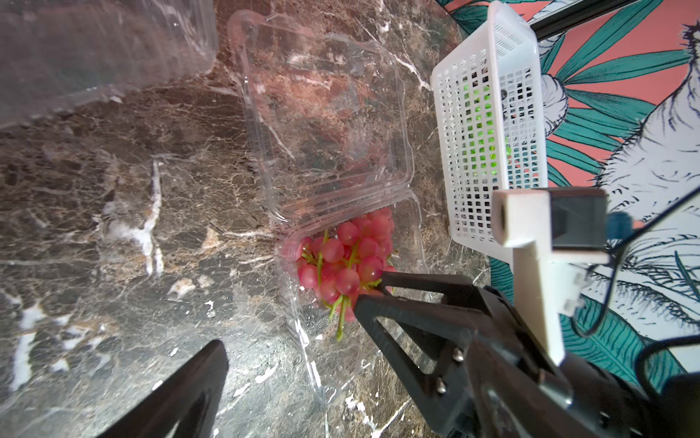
The distance from the gripper fingertips to the container at 322,85 is what? [cm] Round it. Say it as you would aloud.
twenty-four centimetres

How far away from the fingertips is the white basket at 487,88? [cm] Round it. Say it as you would aloud.
thirty-six centimetres

